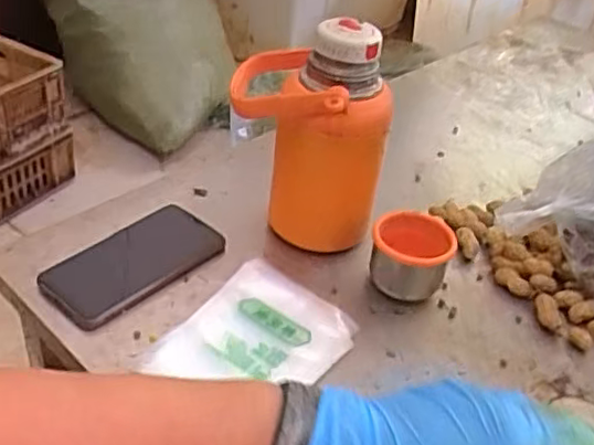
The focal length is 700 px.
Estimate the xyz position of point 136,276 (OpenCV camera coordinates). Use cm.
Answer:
(-14.0, 4.7, 60.7)

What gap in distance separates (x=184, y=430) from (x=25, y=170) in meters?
1.217

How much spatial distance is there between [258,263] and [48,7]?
1.410 m

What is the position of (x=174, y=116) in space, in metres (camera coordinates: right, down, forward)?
(-0.298, -0.259, 1.700)

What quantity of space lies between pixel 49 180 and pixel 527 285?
44.01 inches

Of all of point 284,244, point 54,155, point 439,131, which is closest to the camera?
point 284,244

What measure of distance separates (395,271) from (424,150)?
258 mm

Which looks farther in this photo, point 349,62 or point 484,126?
point 484,126

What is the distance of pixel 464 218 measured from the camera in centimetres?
71.4

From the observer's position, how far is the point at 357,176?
0.606 meters

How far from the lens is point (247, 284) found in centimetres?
58.9

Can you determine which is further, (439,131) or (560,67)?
(560,67)

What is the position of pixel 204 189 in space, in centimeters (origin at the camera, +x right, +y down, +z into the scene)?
(-9.4, -3.4, 71.3)

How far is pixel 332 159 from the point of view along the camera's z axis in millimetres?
594

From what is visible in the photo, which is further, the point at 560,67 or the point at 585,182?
the point at 560,67

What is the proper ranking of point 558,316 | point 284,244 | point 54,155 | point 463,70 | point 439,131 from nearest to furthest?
1. point 558,316
2. point 284,244
3. point 439,131
4. point 463,70
5. point 54,155

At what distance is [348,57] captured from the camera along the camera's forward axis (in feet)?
1.826

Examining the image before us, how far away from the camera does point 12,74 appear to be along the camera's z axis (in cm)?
151.5

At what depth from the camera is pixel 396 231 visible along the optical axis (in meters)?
0.612

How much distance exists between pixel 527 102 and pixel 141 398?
0.802m

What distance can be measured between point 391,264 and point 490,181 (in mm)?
261

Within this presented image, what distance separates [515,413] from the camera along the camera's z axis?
0.327 meters

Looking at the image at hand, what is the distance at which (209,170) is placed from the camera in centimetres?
74.4
